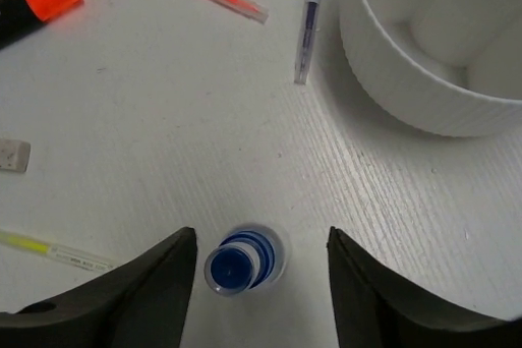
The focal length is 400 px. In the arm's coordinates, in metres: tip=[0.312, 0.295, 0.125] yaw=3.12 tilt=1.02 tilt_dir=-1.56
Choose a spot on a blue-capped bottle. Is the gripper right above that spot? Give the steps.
Blue-capped bottle: pixel (249, 259)
Spot straight below the gripper: (261, 238)
Gap right in the picture ≈ -0.003 m
Gap up in the picture ≈ -0.007 m
Picture right, in the arm's axes = (cos(yaw), sin(yaw)) = (cos(3.12), sin(3.12)) = (-1.000, 0.022)
Picture up, in the arm's axes = (-sin(yaw), cos(yaw)) = (-0.022, -1.000)
Move = gap right × picture right + gap up × picture up = -0.003 × (-1.000, 0.022) + (-0.007) × (-0.022, -1.000) = (0.003, 0.007) m
New position = tip + move = (0.312, 0.295) + (0.003, 0.007) = (0.315, 0.302) m
Distance to move = √(0.003² + 0.007²) = 0.008 m
Lined up (within 0.02 m)? 0.008 < 0.02, so yes
